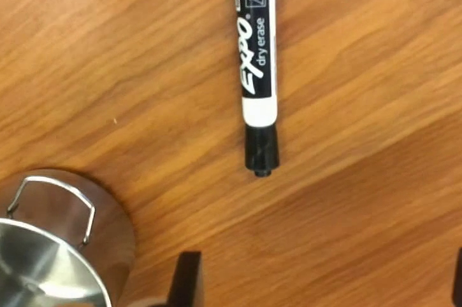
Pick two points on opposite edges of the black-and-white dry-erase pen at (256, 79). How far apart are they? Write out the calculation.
Real span ~ 1.7 cm
Edges: (240, 80), (276, 79)
Span in the image = sqrt((276 - 240)**2 + (80 - 79)**2) = 36 px
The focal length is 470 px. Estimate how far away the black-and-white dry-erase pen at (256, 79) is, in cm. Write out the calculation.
Distance from the camera = focal length * real span / span in the image = 470 * 1.7 / 36 = 22.2 cm
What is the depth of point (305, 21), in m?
0.23
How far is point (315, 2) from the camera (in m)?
0.23
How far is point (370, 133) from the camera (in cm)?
25.4
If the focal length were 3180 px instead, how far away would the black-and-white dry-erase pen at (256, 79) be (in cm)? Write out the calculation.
Distance from the camera = focal length * real span / span in the image = 3180 * 1.7 / 36 = 150.2 cm
